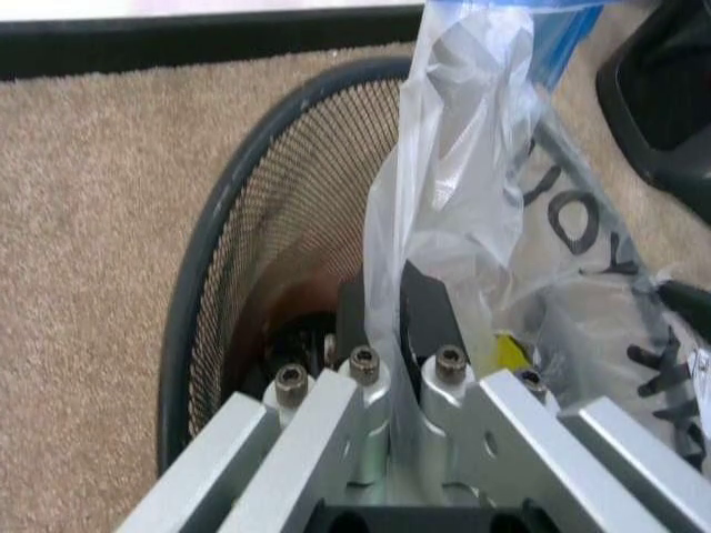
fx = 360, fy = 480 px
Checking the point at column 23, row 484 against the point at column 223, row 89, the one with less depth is the point at column 23, row 484.
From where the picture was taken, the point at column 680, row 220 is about 649 millimeters away.
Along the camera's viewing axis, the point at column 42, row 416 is 309 millimeters out.
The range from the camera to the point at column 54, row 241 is 345 millimeters.
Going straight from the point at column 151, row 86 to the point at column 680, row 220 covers 858 millimeters.
